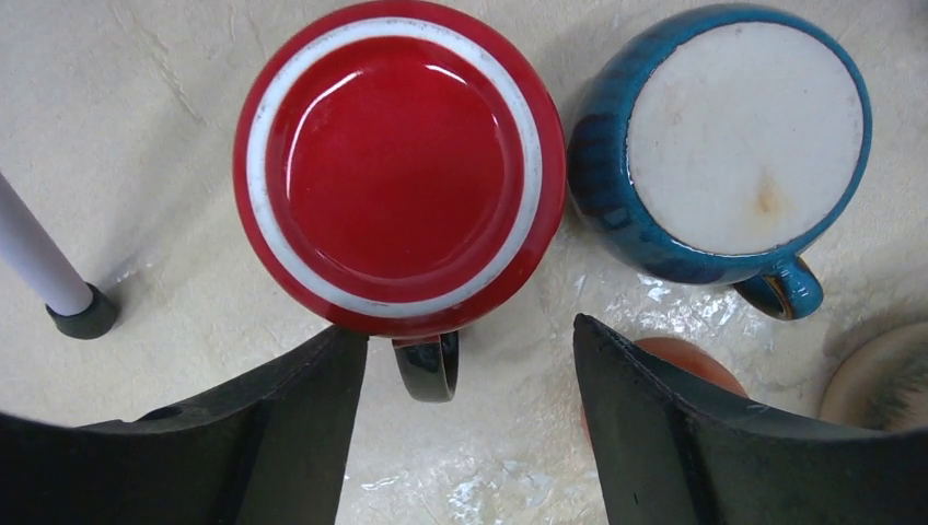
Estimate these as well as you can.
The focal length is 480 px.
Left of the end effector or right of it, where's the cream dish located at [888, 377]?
right

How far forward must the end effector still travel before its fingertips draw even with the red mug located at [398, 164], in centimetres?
1.2

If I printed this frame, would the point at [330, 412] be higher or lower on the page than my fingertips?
lower

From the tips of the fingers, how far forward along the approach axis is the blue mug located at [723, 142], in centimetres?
3.0

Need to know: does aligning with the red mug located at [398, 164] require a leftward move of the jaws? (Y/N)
Y

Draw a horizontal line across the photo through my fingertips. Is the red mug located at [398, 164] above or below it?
above

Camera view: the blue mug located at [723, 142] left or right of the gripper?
right

